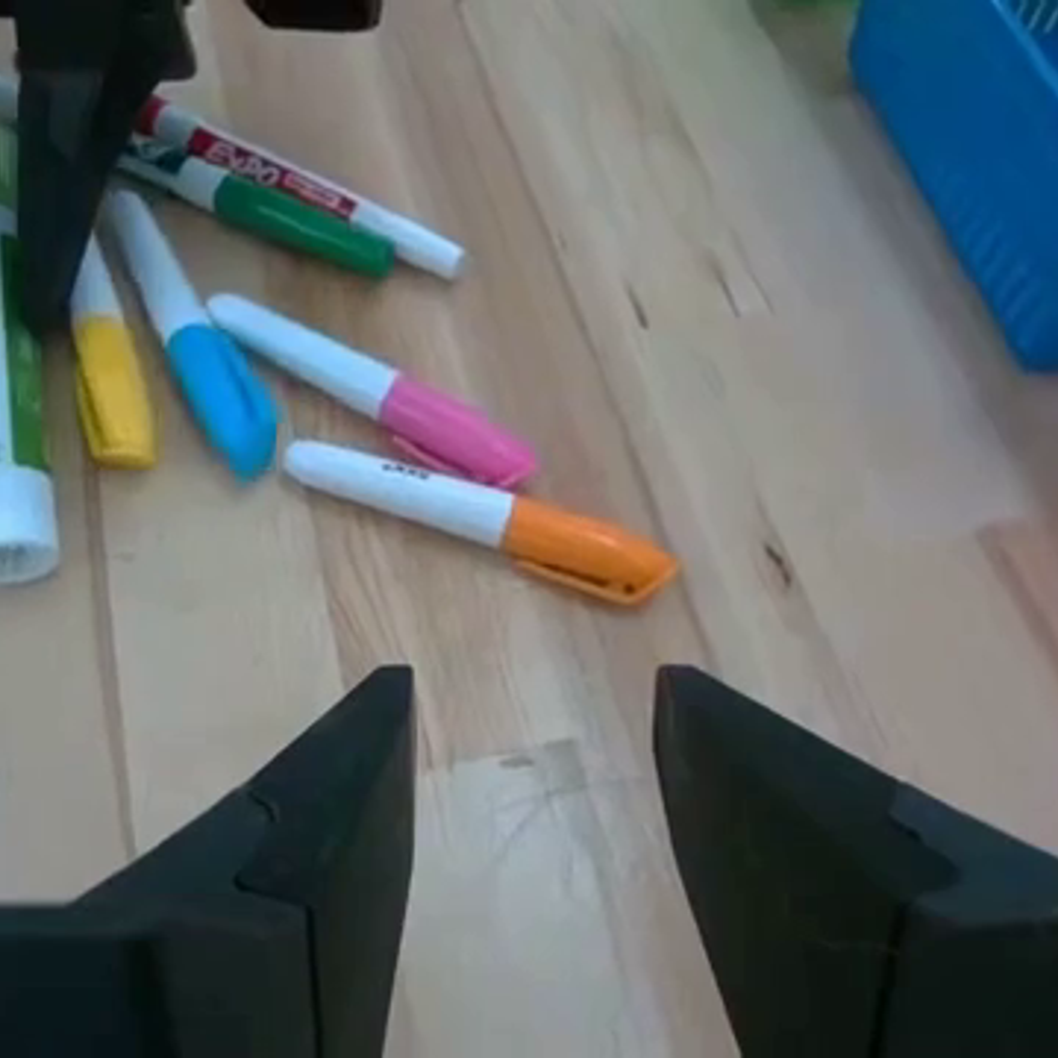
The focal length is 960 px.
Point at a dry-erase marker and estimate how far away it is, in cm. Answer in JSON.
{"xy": [574, 548], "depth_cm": 20.2}
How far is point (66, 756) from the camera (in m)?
0.181
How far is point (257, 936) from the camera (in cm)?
4.9
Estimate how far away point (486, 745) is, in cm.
19.1
